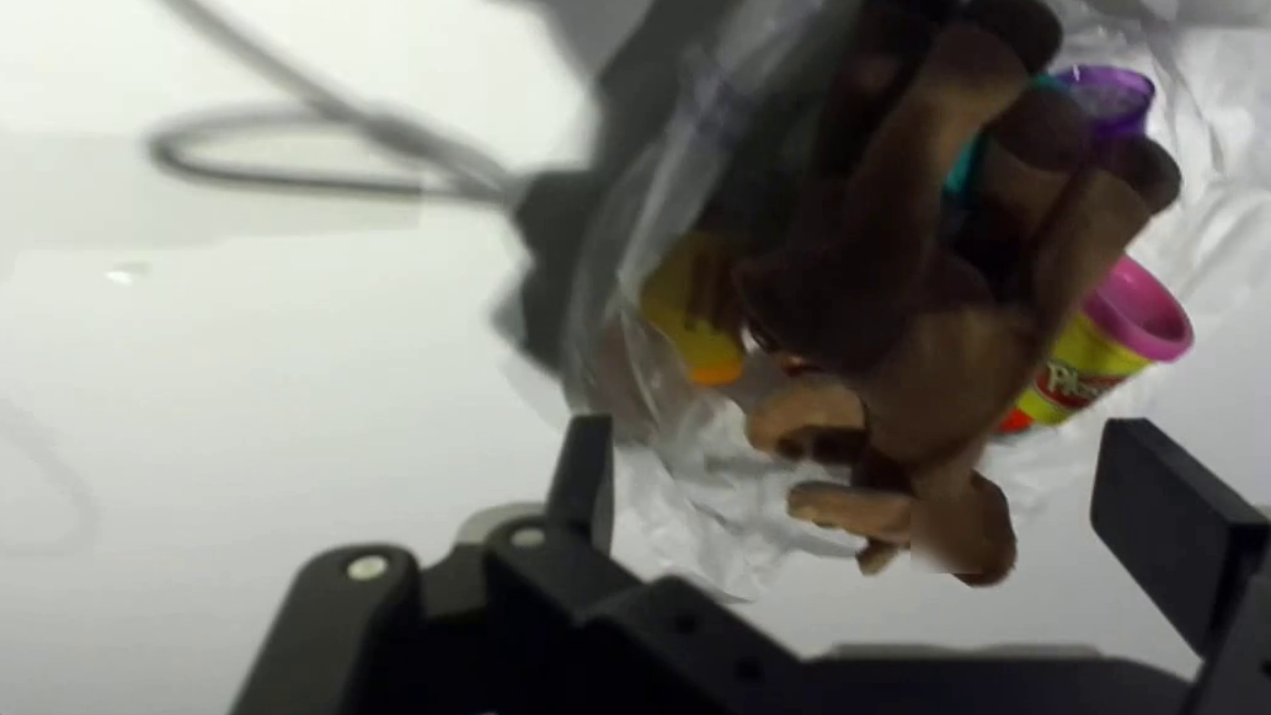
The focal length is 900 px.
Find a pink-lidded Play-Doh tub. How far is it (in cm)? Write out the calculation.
Position in the image: (1130, 329)
Opposite edges: (1045, 425), (1168, 291)
Size in the image = sqrt((1168 - 1045)**2 + (425 - 291)**2) = 182 px
True size ~ 6.6 cm
Distance = focal length * true size / size in the image = 900 * 6.6 / 182 = 32.6 cm
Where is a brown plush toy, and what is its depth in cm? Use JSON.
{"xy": [922, 316], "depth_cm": 24.9}
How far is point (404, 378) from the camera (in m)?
0.38
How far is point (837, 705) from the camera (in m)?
0.08
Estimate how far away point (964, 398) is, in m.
0.26
